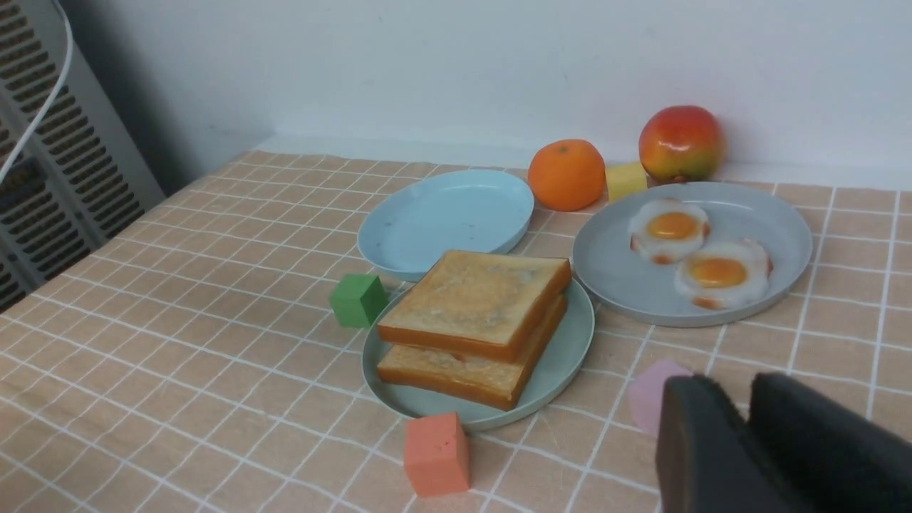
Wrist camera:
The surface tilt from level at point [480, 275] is 3 degrees.
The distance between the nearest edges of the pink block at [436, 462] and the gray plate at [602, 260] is 0.156 m.
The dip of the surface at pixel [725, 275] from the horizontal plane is 9 degrees.
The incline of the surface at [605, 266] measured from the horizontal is 8 degrees.
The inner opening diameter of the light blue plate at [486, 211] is 0.171 m.
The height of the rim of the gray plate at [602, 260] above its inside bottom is 0.016 m.
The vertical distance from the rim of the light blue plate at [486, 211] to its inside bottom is 0.016 m.
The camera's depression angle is 34 degrees.
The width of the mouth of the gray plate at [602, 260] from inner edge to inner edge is 0.176 m.
